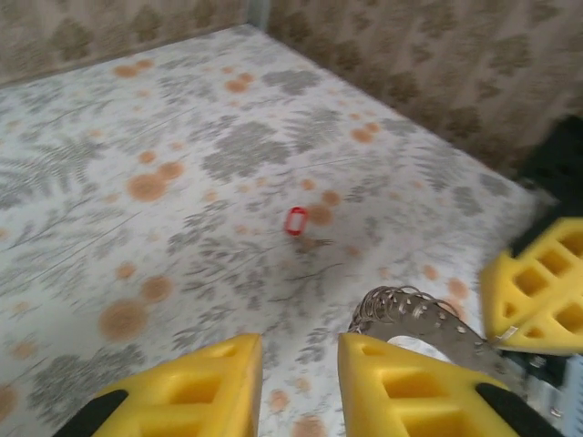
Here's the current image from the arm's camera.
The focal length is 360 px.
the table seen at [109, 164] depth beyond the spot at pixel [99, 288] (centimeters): 10
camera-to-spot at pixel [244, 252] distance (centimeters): 41
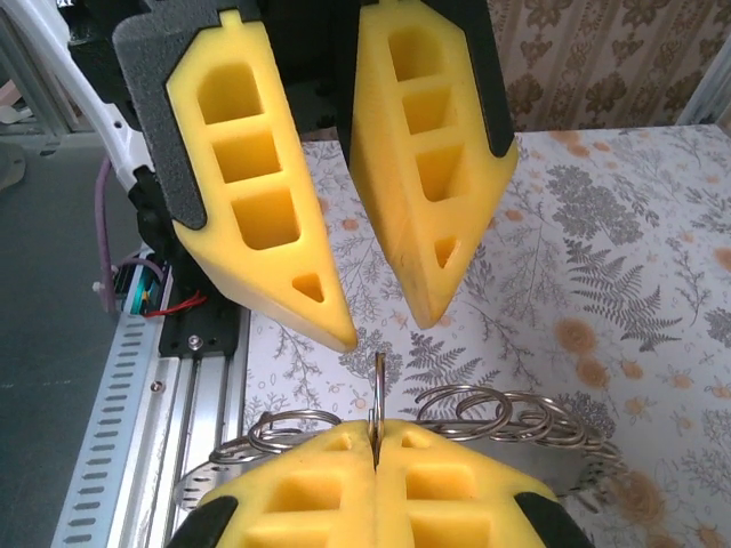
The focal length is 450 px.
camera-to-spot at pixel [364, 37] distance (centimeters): 9
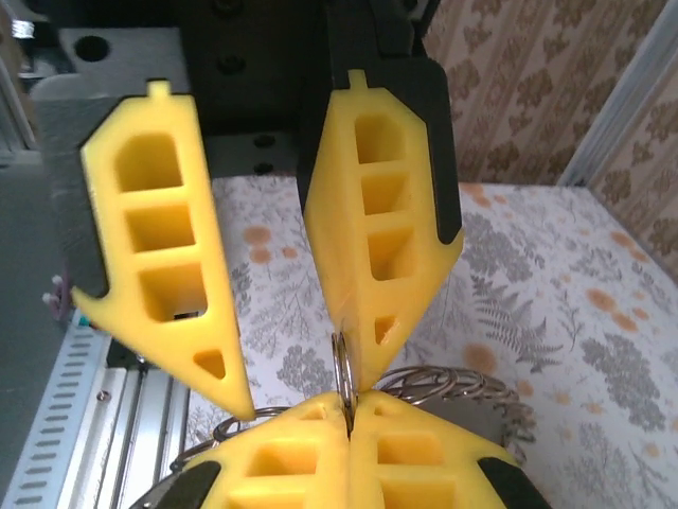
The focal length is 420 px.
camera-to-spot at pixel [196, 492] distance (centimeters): 6
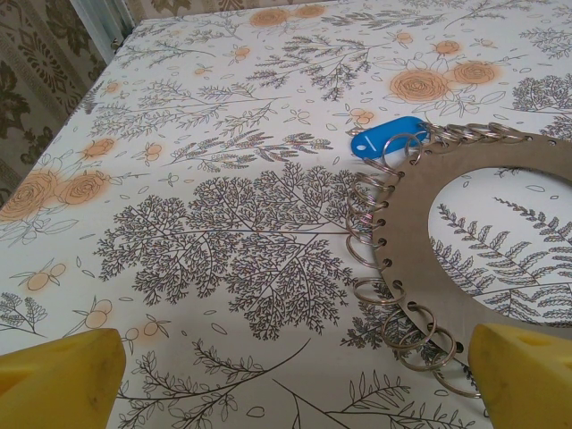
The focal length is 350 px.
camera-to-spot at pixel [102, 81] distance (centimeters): 31
